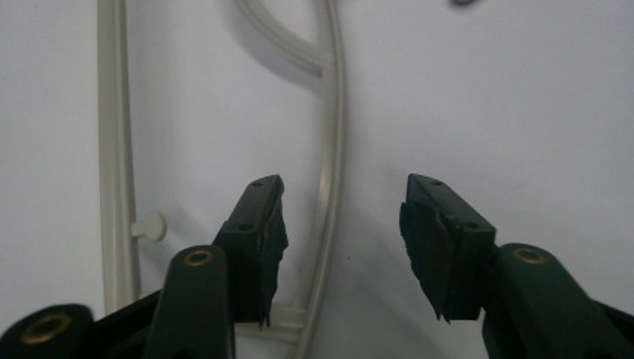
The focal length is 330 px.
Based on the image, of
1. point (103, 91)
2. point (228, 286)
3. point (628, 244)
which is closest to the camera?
point (228, 286)

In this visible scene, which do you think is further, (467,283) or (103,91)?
(103,91)

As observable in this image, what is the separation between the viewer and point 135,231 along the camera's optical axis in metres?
0.124

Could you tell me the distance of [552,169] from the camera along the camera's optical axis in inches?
5.28

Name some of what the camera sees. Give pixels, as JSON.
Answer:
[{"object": "hanger", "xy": [329, 150]}]

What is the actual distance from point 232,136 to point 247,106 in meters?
0.016

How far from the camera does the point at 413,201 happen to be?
0.092m

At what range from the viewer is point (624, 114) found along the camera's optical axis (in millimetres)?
144

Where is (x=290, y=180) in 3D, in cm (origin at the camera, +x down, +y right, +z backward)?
(0.0, -1.0, -13.3)

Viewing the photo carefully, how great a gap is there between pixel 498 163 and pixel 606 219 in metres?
0.044

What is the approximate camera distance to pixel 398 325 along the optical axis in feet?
0.372

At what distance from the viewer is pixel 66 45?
16.0cm

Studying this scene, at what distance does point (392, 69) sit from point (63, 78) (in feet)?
0.511

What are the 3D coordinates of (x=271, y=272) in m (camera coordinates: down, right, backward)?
(0.023, -0.011, -0.080)

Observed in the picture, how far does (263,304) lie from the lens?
0.073 metres

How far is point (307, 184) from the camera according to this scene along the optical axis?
132 mm

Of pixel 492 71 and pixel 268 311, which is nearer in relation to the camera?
pixel 268 311

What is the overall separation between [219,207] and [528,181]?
0.126 meters
